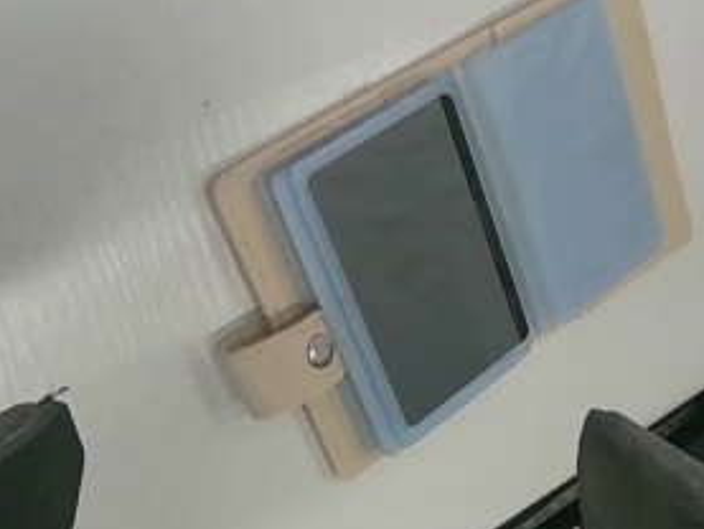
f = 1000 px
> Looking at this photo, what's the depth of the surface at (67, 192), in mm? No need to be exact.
about 245 millimeters
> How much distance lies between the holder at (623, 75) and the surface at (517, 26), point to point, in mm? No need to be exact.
about 46 millimeters
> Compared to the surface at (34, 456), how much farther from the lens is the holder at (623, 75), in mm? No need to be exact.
about 197 millimeters
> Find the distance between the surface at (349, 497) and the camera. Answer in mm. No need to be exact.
about 306 millimeters
